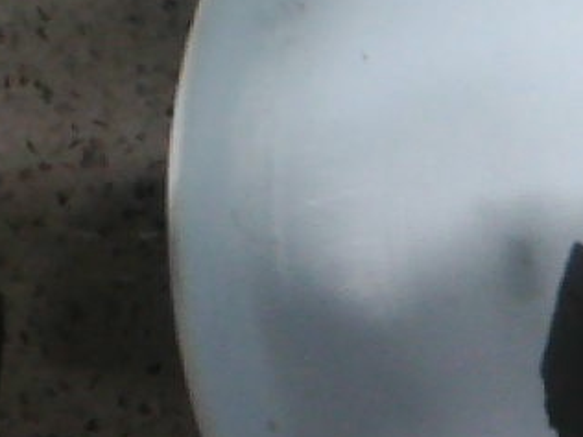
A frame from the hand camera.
**how far is the spot at pixel [309, 277] from the plate near [513, 0] in real life
Options: 5.5 cm | 11.6 cm**
5.5 cm

**How far is the spot at pixel [382, 21] from me, looking through this camera?
Options: 14.2 cm | 8.9 cm**
14.2 cm

**Depth of the plate near [513, 0] from the viewer?
Options: 9.1 cm | 5.8 cm | 14.4 cm | 3.7 cm**
14.4 cm

**Please determine how far apart the spot at pixel [382, 21] and the spot at pixel [580, 87] are.
Options: 7.1 cm | 3.3 cm**
3.3 cm

**Find the distance between the spot at pixel [451, 270] and the camera.
Options: 23.2 cm | 14.3 cm**
14.3 cm

**Estimate the camera's range to the spot at pixel [580, 87].
Options: 27.6 cm | 14.4 cm**
14.4 cm

